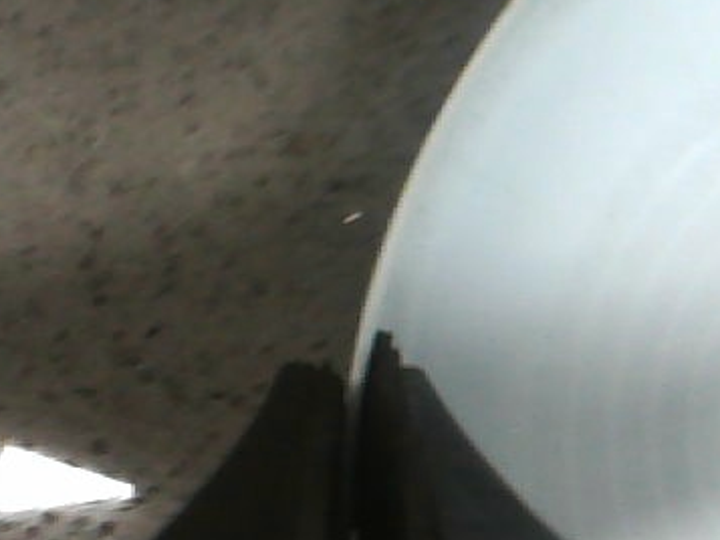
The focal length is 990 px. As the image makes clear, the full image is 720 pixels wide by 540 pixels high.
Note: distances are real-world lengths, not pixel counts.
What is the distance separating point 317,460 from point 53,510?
83 mm

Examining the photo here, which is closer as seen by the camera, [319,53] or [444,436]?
[444,436]

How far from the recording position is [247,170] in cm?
16.3

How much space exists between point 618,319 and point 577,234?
0.62 inches

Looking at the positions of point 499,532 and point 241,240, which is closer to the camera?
point 499,532

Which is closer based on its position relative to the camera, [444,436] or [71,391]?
[444,436]

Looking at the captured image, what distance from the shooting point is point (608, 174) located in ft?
0.50

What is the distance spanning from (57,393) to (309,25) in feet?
0.24

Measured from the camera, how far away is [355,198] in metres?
0.17

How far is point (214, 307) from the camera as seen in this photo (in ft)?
0.54

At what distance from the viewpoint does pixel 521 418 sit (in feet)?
0.51

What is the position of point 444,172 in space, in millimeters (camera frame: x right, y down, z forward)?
(12, -14, 144)

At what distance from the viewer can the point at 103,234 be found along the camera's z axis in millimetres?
160

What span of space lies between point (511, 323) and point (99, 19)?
0.267 ft

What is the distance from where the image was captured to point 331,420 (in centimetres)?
10.7

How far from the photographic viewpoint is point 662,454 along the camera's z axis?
16.3cm

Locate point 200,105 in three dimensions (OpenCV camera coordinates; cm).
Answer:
(-2.6, -2.7, 16.1)

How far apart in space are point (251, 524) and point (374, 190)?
0.09 m

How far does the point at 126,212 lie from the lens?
16.0cm

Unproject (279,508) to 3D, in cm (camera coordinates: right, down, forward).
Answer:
(-0.7, 2.0, 8.6)

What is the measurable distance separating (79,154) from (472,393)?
0.07m
